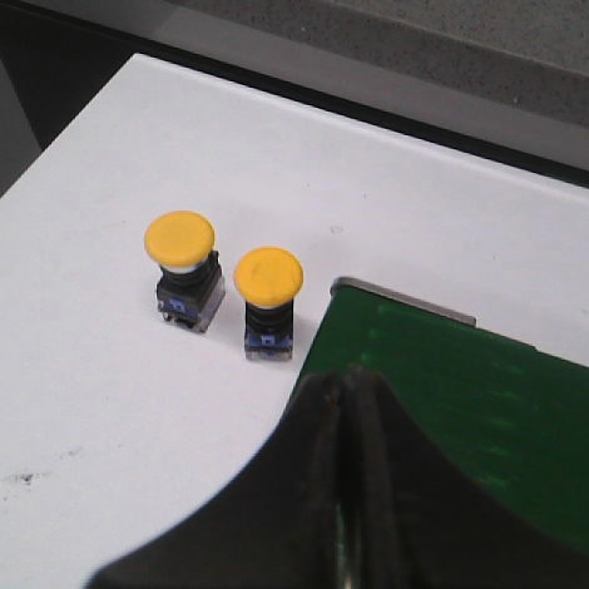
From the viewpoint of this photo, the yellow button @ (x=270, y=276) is 13.2 inches away.
